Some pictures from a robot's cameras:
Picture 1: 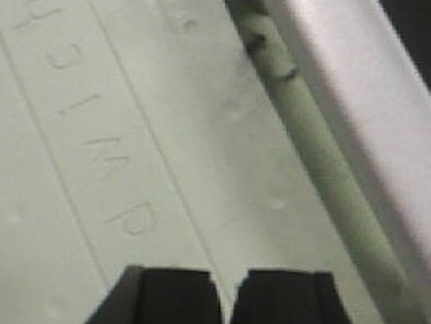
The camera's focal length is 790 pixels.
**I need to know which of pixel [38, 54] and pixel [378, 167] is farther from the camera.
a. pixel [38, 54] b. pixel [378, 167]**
a

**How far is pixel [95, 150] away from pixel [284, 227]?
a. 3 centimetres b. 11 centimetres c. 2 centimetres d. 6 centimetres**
d

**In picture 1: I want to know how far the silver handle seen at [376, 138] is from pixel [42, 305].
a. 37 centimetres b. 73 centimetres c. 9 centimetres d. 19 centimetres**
c

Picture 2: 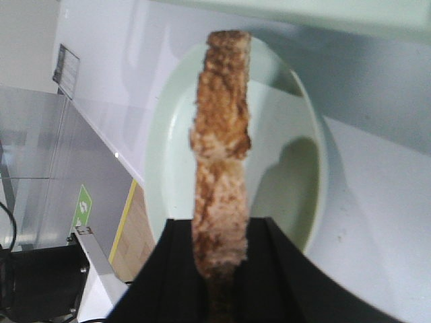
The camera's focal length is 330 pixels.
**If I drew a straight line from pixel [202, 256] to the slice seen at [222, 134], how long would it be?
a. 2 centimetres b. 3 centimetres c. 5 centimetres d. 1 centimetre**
b

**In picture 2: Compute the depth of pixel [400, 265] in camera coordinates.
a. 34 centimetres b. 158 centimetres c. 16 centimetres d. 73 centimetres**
c

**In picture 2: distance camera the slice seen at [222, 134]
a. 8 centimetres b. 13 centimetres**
a

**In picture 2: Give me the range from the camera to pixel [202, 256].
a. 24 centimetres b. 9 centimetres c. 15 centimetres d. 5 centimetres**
b

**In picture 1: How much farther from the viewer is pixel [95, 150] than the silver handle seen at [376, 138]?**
3 centimetres

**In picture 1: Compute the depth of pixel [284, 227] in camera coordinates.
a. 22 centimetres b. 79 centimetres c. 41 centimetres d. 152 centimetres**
a

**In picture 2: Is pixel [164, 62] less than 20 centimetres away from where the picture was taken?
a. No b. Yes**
a

